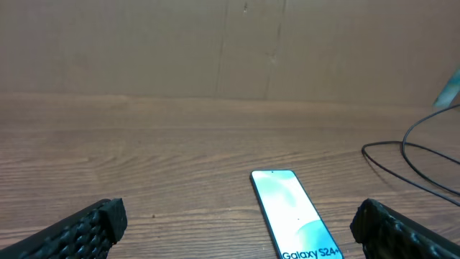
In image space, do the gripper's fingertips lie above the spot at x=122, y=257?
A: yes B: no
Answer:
A: yes
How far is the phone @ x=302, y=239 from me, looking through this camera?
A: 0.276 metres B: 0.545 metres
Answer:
A: 0.276 metres
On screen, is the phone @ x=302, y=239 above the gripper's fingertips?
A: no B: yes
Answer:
A: no
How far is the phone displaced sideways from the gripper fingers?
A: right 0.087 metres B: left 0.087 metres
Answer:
A: right 0.087 metres
